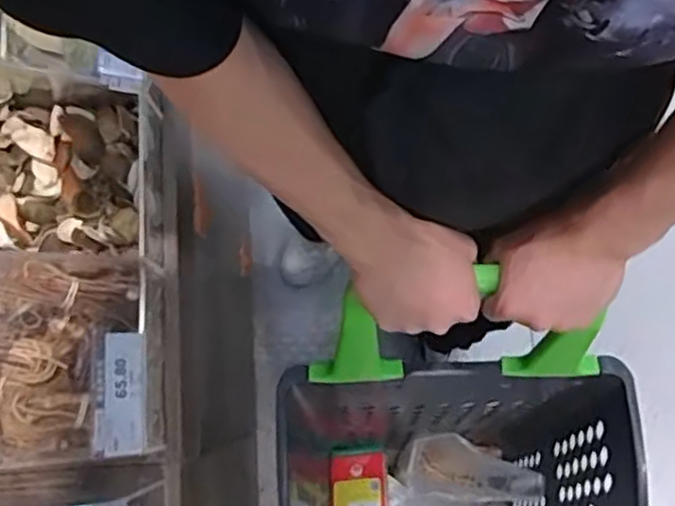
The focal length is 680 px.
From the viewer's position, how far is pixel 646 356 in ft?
4.42

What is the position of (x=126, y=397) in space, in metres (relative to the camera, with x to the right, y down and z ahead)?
(-0.176, 0.121, 0.569)

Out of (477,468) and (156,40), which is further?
(477,468)

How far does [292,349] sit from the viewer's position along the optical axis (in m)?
1.31

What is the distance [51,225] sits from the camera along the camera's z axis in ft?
2.17

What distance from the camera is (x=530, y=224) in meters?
0.53

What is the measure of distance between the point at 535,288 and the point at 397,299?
0.346 feet

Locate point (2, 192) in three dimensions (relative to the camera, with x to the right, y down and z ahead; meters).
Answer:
(-0.317, -0.058, 0.635)

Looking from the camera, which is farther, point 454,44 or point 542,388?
point 542,388

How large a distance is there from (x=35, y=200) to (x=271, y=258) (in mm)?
724

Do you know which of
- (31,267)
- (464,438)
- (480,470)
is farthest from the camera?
(480,470)

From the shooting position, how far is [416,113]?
408mm

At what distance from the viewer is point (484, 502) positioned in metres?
1.11

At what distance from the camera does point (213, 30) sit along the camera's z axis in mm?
357

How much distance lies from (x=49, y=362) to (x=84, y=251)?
11.2 cm

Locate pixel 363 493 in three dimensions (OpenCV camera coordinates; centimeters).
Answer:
(4.3, 39.4, 113.0)

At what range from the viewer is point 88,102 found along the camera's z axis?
65.9 centimetres

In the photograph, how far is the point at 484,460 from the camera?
113.1cm

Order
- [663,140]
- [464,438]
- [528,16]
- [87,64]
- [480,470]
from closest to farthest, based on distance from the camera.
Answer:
[528,16]
[663,140]
[87,64]
[464,438]
[480,470]

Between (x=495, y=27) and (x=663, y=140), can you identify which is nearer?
(x=495, y=27)

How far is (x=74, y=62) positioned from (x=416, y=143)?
14.90 inches

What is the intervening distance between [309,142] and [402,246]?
0.12m

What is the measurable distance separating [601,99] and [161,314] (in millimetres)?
445
